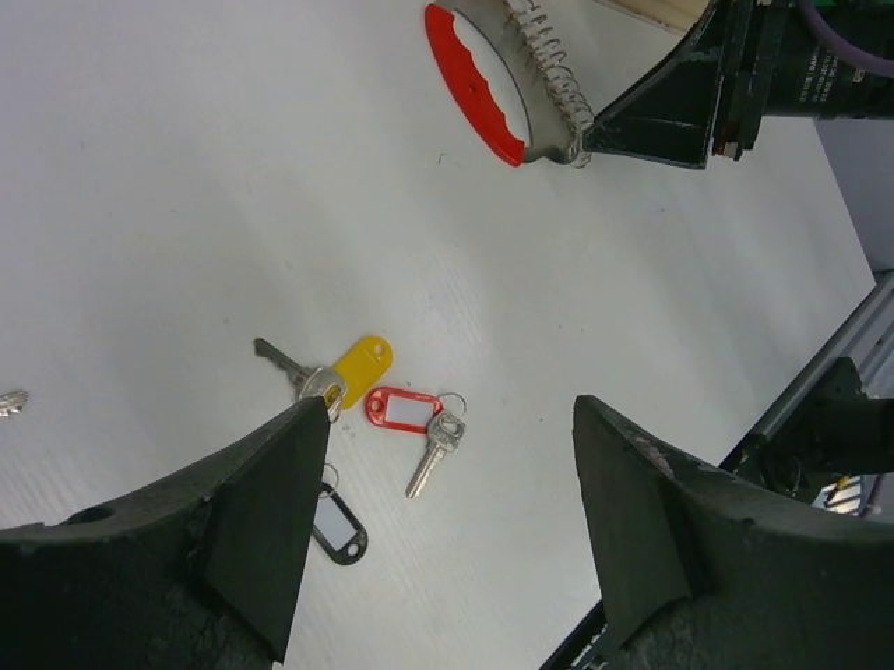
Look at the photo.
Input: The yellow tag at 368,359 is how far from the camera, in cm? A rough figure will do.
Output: 30
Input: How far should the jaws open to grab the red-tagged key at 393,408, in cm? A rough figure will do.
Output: 2
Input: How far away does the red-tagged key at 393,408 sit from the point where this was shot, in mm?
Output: 301
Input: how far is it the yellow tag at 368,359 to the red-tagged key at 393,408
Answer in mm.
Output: 30
